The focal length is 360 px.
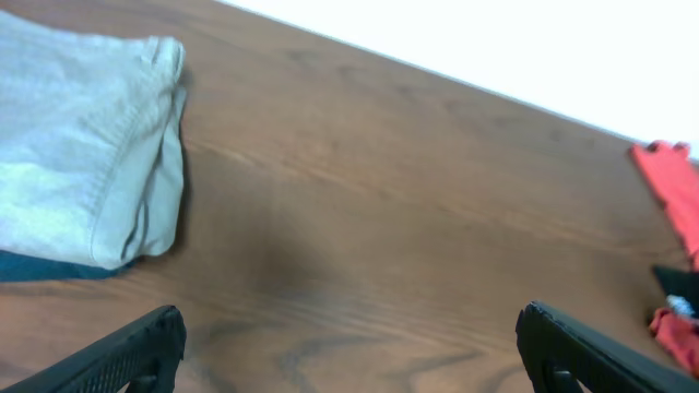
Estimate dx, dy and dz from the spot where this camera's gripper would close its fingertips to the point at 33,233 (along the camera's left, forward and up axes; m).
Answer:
(0.212, 0.139, 0.010)

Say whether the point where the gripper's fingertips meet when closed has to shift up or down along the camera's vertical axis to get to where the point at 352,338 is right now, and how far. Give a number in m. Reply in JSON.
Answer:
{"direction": "down", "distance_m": 0.105}

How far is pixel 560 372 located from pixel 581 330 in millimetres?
15

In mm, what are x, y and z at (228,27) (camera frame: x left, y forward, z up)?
(199, 566, 272)

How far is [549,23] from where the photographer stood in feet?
1.99

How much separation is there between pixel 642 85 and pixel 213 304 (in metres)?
0.85

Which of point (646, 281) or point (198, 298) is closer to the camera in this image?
point (198, 298)

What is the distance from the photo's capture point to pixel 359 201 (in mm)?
447

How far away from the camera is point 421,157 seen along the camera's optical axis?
533mm

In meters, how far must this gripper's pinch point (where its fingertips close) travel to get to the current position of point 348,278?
0.29

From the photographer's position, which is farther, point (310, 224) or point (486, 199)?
point (486, 199)

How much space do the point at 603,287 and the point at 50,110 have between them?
0.68m

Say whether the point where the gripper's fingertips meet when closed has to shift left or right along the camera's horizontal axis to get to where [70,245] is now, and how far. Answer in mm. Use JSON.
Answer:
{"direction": "left", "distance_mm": 192}

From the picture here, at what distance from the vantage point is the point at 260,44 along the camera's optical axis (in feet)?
1.86

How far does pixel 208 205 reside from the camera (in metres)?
0.38

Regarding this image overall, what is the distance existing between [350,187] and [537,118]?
48.8cm

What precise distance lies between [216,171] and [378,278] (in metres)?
0.22

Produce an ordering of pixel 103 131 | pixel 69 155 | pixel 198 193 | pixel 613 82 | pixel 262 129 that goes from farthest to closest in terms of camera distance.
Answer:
pixel 613 82, pixel 262 129, pixel 198 193, pixel 103 131, pixel 69 155

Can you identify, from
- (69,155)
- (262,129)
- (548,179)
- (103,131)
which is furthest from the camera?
(548,179)

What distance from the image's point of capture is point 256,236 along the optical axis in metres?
0.38

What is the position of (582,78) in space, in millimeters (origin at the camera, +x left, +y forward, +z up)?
(-446, 682, 231)

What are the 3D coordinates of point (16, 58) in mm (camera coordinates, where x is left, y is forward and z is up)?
(332, 348, 137)

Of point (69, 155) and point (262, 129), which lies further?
point (262, 129)

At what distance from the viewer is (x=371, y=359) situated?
341 mm

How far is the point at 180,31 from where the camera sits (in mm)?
525

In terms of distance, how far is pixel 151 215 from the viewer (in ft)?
0.96

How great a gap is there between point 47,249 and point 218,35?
421 mm
